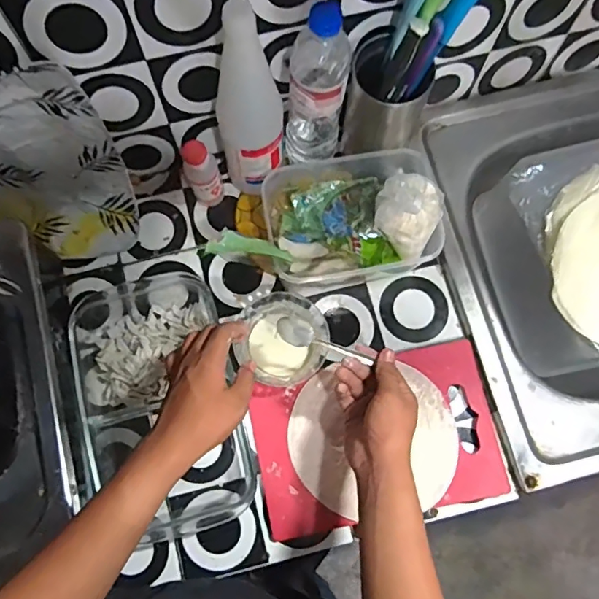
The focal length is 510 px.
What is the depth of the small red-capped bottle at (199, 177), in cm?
62.6
